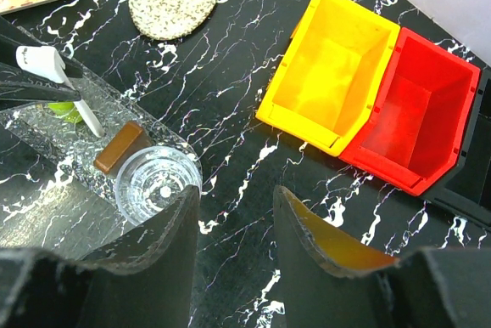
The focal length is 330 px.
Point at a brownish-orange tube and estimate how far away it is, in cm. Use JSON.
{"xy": [119, 147], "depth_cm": 33.6}
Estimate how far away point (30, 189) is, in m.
0.393
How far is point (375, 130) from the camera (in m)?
0.474
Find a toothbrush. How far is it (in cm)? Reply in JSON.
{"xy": [53, 65], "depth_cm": 20.7}
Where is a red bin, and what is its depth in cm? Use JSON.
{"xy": [412, 119], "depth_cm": 48.7}
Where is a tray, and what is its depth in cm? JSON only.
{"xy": [35, 127], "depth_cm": 39.3}
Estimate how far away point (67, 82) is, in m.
0.233
